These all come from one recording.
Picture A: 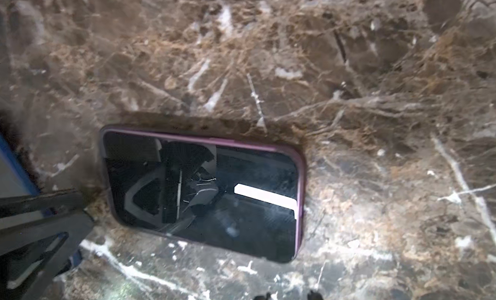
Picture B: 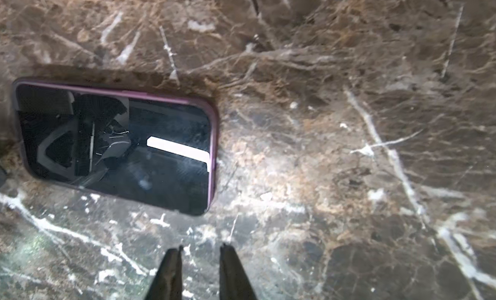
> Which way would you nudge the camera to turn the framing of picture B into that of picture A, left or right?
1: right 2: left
2
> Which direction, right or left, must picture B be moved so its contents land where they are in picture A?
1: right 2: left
1
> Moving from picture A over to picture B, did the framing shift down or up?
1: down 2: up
1
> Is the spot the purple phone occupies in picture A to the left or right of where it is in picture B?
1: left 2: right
2
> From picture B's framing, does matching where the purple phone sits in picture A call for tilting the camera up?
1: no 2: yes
2
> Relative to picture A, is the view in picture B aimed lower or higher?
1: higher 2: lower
2
